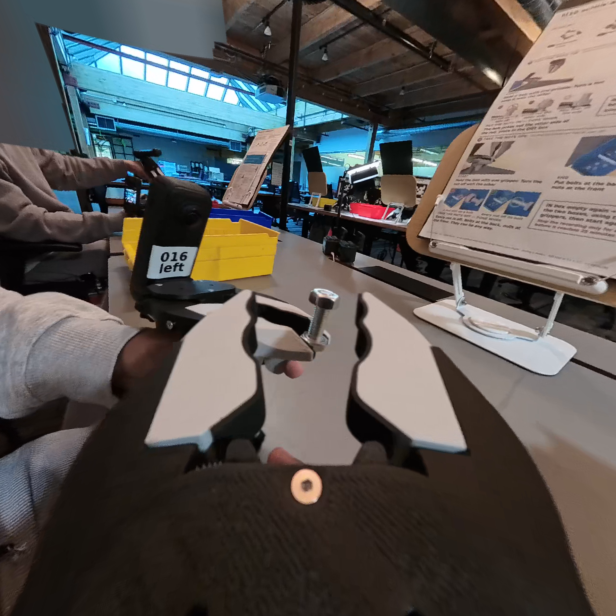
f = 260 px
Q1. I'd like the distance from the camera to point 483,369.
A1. It's about 362 mm away.

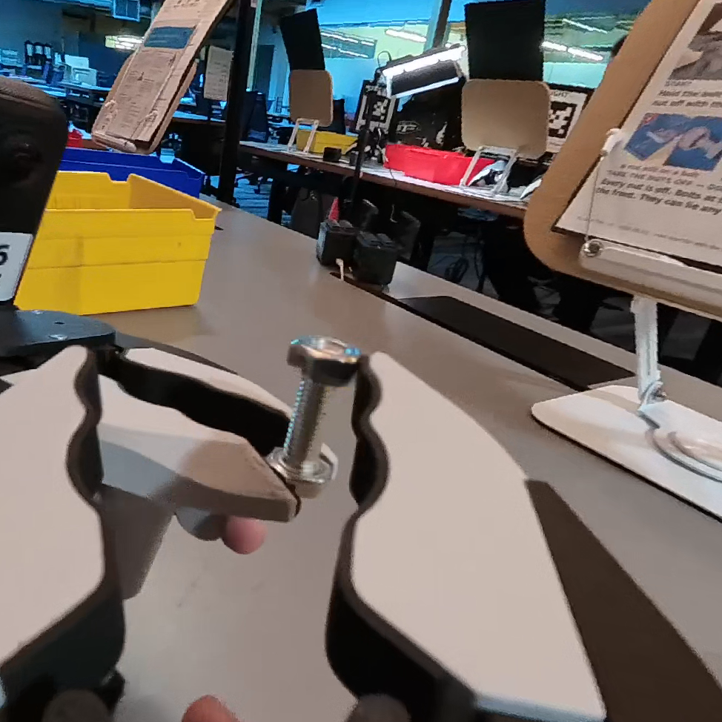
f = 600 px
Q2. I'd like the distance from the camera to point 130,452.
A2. It's about 141 mm away.

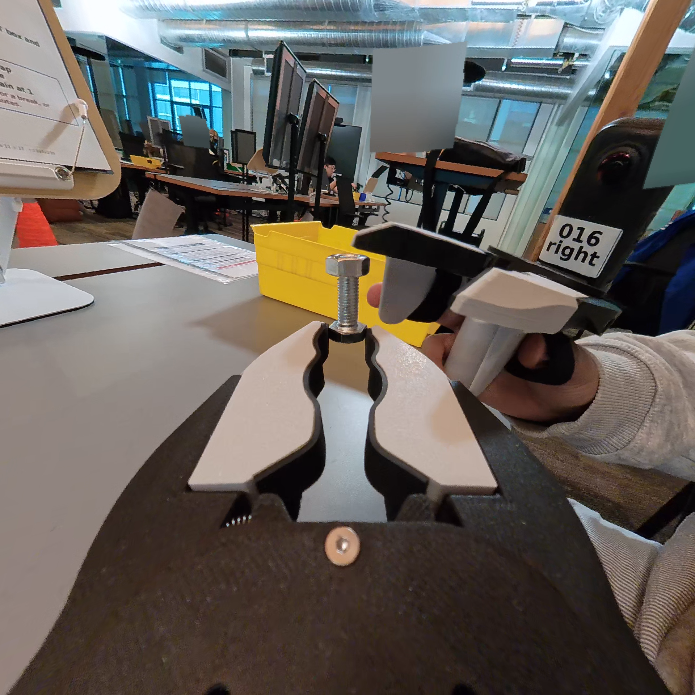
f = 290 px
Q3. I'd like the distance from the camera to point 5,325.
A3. It's about 290 mm away.

